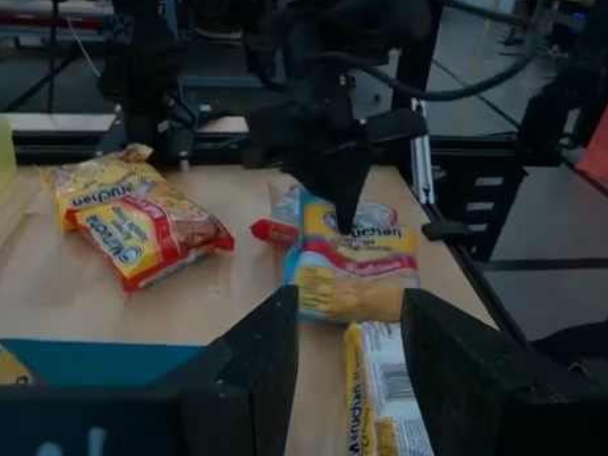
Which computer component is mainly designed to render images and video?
The graphics processing unit (GPU)
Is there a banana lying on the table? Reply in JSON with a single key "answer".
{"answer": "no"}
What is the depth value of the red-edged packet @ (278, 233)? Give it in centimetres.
45.5cm
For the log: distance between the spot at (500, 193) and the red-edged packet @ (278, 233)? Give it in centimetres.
43.1cm
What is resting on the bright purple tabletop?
The tabletop is light wood-coloured; noodle packets rest on it.
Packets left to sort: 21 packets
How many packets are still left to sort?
There are 21 packets left to sort.
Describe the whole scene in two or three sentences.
Several colourful Maruchan noodle packets lie on a light wooden tabletop, with dark gripper fingers in the foreground. Another dark robotic arm reaches down toward a packet near the middle. Behind the table are cables, dark equipment and a grey floor.
